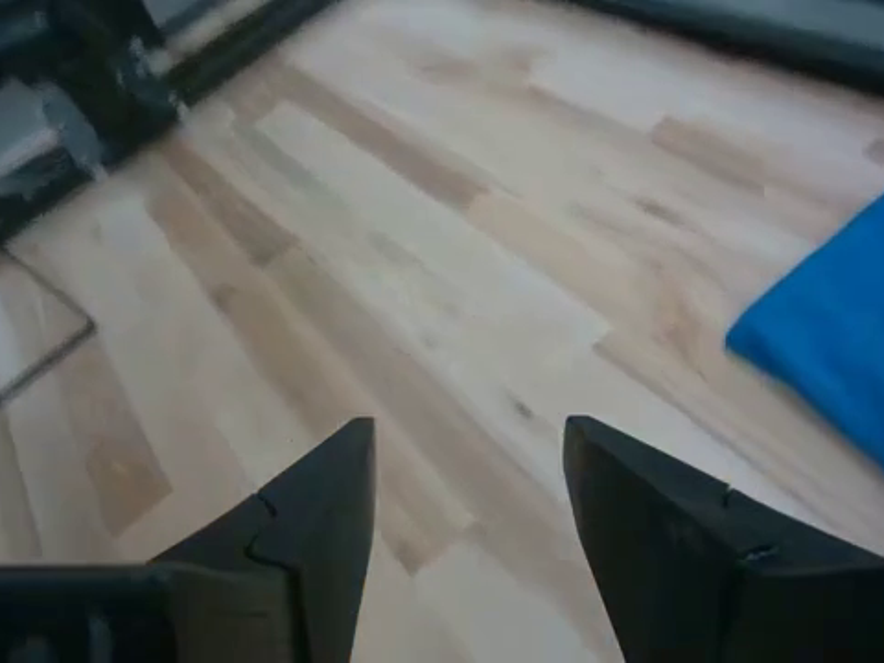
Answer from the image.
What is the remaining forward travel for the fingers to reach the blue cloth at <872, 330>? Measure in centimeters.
17.0 centimeters

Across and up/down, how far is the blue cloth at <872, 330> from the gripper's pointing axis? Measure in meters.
0.208 meters right and 0.042 meters down

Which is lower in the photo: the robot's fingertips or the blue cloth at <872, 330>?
the robot's fingertips

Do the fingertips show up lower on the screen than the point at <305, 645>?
no

